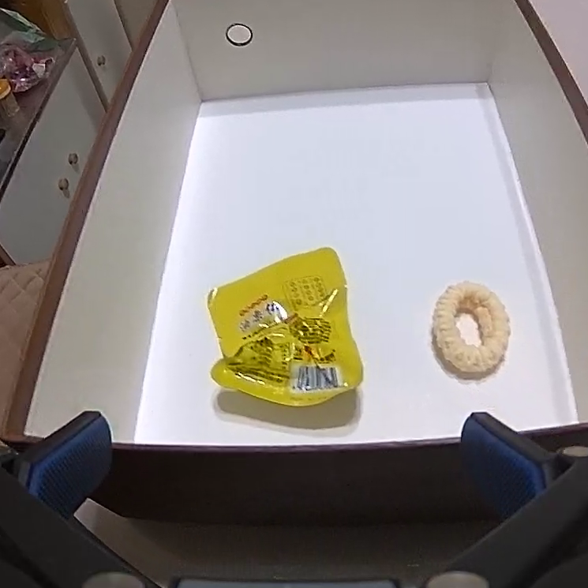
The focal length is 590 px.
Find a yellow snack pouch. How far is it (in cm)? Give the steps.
Pixel: (281, 320)
Opposite edges: (219, 345), (348, 320)
Apparent span = sqrt((348 - 219)^2 + (345 - 320)^2) = 131 px
True span ≈ 7.5 cm
Depth = focal length * true span / apparent span = 590 * 7.5 / 131 = 33.8 cm
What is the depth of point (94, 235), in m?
0.28
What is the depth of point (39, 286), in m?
0.83
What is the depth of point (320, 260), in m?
0.35
